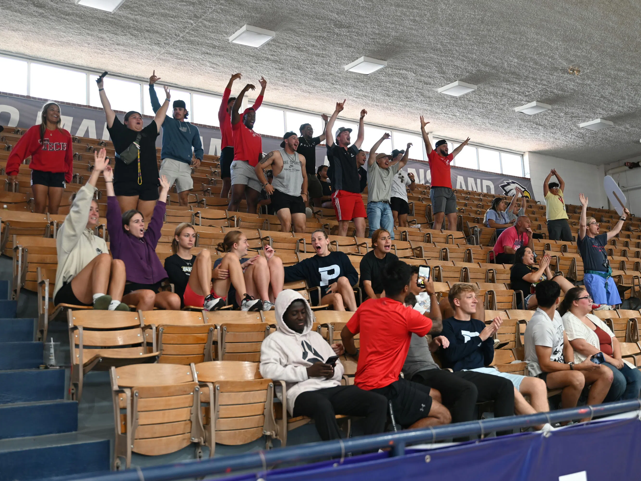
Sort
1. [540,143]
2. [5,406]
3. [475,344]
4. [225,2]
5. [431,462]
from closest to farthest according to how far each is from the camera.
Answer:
[431,462] < [5,406] < [475,344] < [225,2] < [540,143]

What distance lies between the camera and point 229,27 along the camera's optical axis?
389 inches

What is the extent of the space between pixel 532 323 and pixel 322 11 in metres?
6.12

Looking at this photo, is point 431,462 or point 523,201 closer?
point 431,462

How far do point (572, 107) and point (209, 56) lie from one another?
26.4ft

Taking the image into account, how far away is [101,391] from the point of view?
4046mm

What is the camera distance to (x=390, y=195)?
8.71 m

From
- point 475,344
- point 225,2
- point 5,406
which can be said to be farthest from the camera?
point 225,2

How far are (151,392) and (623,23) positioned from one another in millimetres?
9705

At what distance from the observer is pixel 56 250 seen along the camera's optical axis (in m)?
5.24

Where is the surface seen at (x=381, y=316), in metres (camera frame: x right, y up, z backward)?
(0.38, -0.47, -3.90)

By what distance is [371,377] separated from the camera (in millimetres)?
3826

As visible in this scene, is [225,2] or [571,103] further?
[571,103]

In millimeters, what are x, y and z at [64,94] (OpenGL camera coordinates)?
(-4796, 2731, -11802)

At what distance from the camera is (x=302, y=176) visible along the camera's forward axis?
8.05 meters

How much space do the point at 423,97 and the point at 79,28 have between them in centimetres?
686

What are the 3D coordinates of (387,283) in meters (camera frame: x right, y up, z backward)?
(0.42, -0.27, -3.96)

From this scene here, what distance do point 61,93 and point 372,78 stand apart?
19.3 feet

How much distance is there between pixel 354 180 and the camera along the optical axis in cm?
844

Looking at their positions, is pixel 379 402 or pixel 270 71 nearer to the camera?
pixel 379 402

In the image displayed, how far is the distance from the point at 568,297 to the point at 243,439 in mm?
3364

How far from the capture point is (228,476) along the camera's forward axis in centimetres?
146

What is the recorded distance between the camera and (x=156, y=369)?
3669mm
